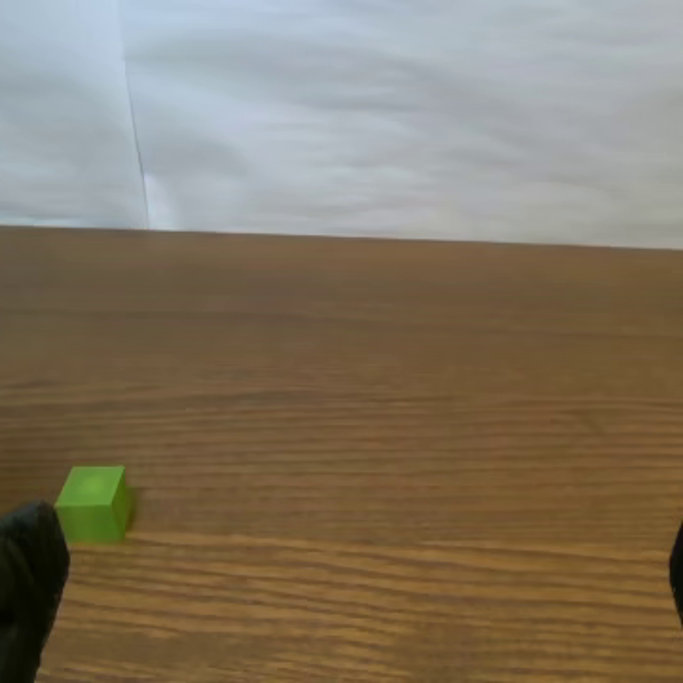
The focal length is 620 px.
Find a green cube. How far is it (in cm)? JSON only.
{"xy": [95, 499], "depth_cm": 29.9}
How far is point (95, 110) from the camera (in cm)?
57.9
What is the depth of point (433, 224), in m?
0.632
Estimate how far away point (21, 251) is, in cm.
58.8
